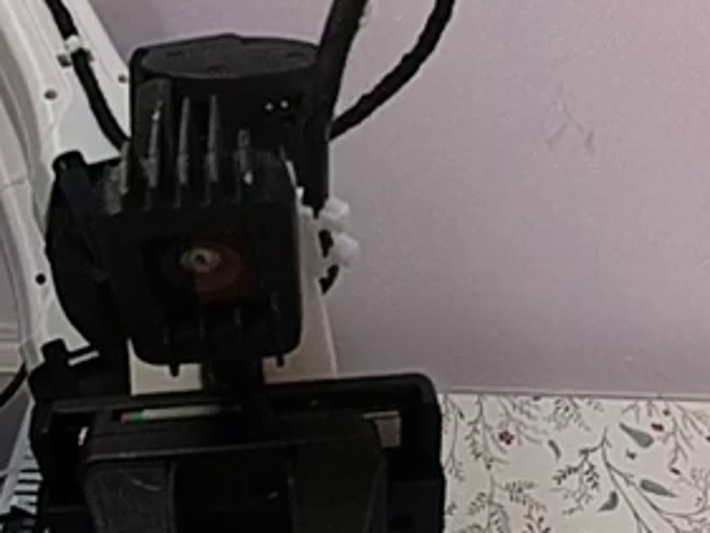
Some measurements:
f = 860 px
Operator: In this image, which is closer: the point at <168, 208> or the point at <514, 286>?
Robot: The point at <168, 208>
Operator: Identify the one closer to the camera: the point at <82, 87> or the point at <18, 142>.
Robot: The point at <82, 87>
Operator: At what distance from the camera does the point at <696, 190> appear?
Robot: 68.3 centimeters
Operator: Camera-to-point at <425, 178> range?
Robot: 65.9 centimeters
